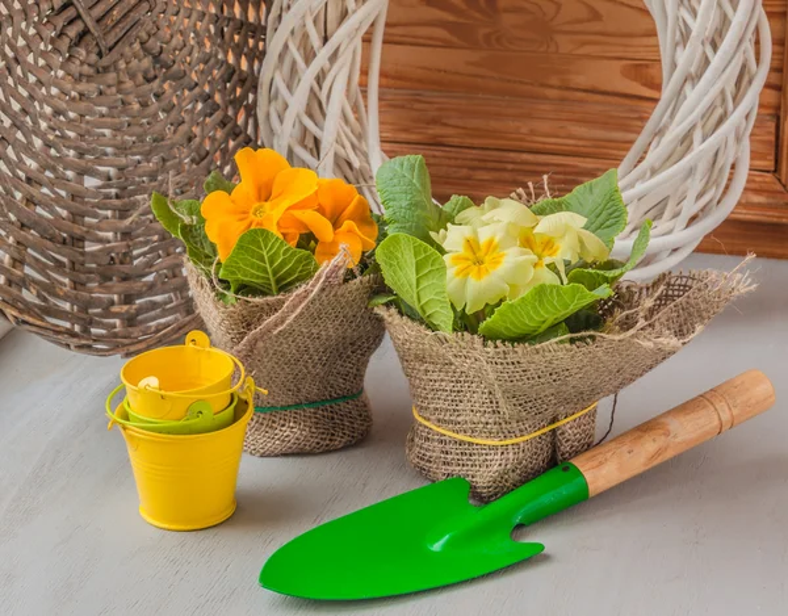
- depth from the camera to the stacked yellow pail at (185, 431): 30.7 in
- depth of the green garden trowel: 31.0 in
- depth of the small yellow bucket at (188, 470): 30.9 in
